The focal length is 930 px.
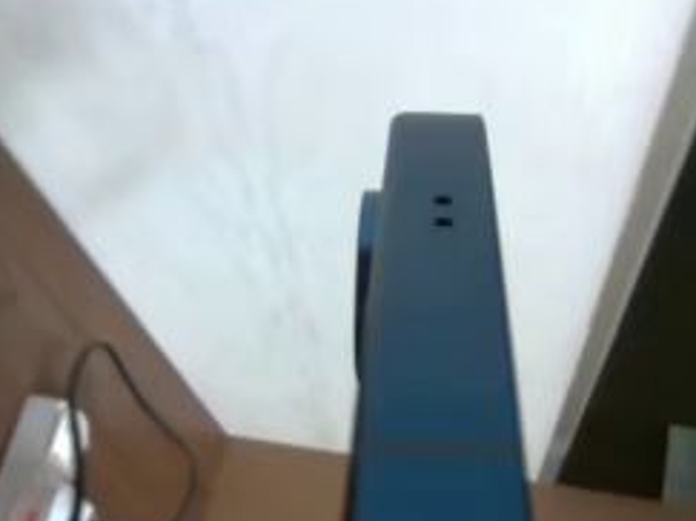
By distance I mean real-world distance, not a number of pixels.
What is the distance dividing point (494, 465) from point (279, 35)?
1.167ft

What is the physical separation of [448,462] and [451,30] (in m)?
0.33

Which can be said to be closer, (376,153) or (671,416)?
(376,153)

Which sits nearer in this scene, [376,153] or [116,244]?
[376,153]

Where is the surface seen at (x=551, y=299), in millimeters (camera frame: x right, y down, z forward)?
(135, 26, 610)

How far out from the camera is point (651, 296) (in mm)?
760

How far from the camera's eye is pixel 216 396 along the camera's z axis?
96.0cm

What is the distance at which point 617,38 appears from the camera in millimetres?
377

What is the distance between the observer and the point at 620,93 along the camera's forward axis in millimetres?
407

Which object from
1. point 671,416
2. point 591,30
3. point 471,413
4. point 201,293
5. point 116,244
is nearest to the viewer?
point 471,413

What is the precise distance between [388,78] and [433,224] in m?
0.33

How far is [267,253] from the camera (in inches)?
24.55

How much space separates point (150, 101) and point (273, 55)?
0.09m

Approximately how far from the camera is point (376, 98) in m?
0.44

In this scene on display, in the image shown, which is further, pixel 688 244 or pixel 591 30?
pixel 688 244

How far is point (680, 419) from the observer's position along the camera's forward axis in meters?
0.99

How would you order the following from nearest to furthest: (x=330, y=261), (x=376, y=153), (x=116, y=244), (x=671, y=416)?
1. (x=376, y=153)
2. (x=330, y=261)
3. (x=116, y=244)
4. (x=671, y=416)

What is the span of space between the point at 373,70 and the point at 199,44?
0.263 ft

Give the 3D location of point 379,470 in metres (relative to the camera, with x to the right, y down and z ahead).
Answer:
(0.003, 0.018, 0.077)

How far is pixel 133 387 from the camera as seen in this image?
0.80 meters

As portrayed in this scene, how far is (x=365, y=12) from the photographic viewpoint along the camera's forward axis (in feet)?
1.27

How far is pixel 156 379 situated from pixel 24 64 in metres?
0.43

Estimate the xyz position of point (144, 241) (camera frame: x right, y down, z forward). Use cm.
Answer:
(-13.8, -1.2, 64.2)
